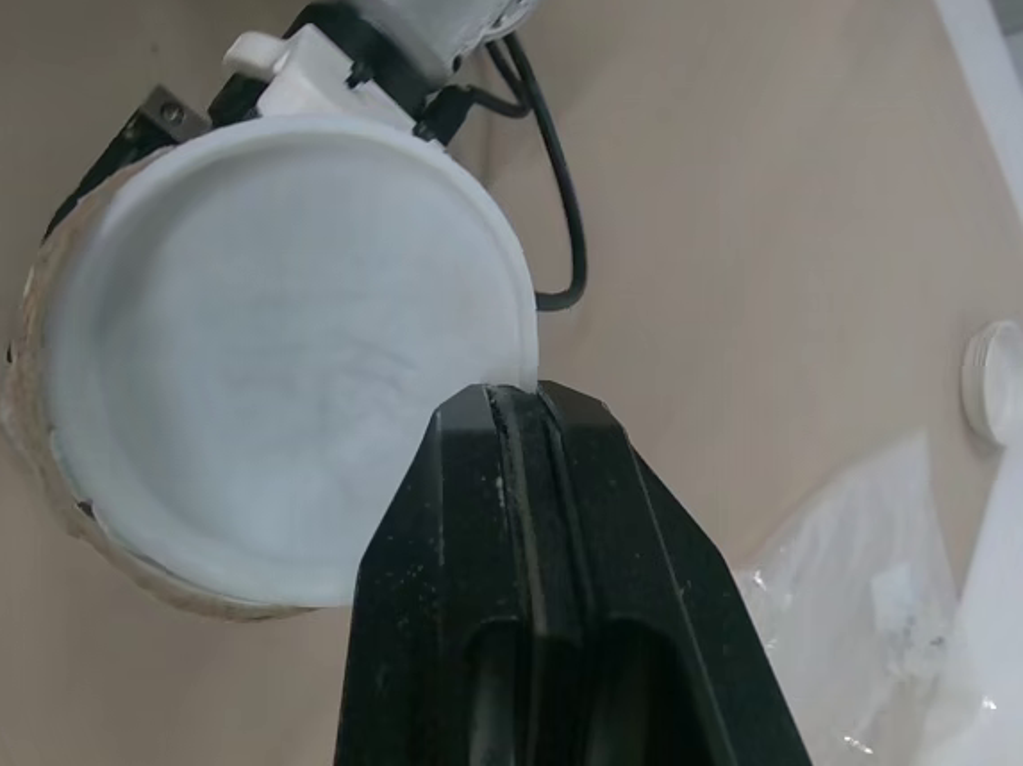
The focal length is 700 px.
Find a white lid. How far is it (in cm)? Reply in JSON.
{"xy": [270, 309], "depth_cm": 9.9}
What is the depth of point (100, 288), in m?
0.09
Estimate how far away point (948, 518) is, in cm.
53.7
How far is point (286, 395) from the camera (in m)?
0.10
